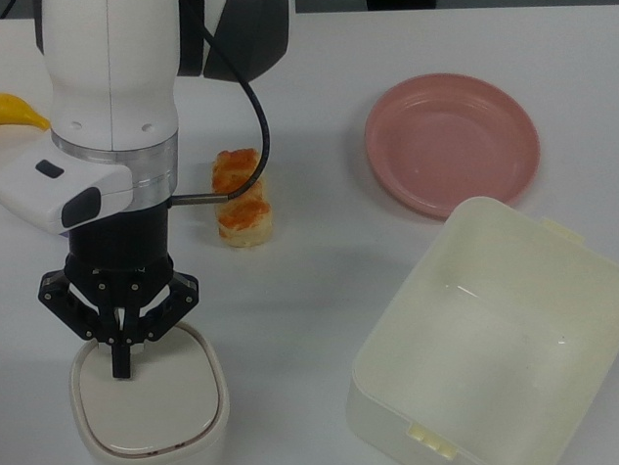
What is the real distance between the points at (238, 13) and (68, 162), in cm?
15.9
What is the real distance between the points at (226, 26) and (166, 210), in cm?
13.7
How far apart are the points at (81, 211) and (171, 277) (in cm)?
12.3
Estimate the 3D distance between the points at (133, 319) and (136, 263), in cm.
6.8
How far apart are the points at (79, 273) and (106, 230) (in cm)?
6.5
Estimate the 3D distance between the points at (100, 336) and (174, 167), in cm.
17.1
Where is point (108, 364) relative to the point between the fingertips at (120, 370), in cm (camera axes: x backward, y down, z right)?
1.4, -0.5, -0.9
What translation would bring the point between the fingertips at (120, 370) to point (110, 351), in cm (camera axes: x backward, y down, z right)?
2.3, -1.6, -0.5
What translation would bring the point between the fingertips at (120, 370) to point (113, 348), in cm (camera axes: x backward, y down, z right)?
3.0, -1.9, -0.2
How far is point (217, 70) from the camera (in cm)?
64.5
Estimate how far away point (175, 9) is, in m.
0.546
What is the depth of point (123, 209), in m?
0.603
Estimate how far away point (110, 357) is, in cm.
73.3
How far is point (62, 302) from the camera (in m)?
0.689
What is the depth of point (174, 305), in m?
0.696
